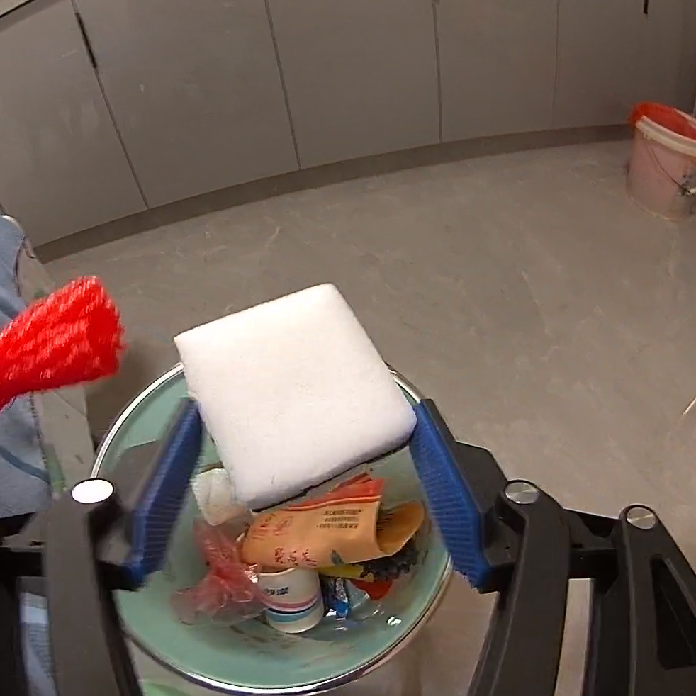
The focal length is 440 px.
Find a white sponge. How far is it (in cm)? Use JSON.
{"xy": [300, 401], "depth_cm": 11.6}
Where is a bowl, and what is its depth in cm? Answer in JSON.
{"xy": [252, 660], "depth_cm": 20.4}
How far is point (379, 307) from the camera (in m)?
0.858
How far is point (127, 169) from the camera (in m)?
1.048
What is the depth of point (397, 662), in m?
0.395
